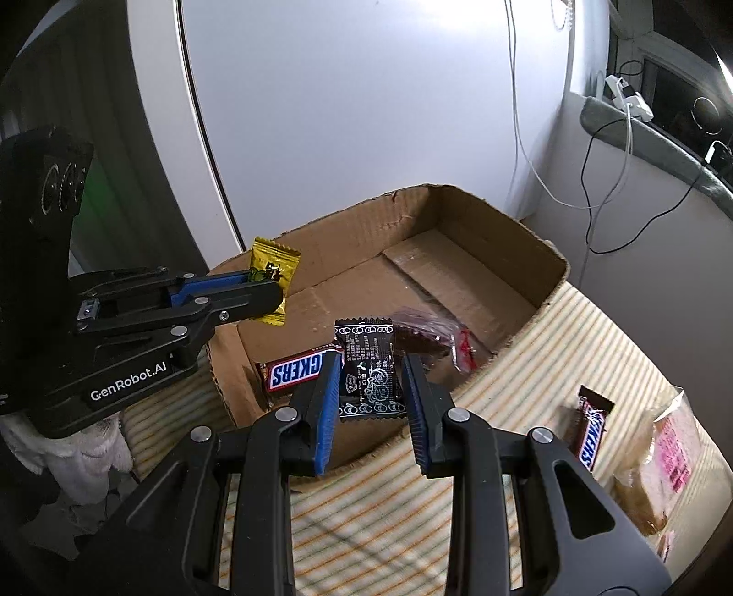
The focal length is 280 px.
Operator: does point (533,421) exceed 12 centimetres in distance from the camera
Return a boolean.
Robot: true
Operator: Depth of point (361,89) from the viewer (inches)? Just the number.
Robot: 9
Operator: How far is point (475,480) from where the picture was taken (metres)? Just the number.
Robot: 0.05
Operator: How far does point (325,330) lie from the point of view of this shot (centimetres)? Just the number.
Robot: 23
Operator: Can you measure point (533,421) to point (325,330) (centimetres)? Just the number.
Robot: 18
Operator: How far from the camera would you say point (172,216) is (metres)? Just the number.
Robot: 0.20
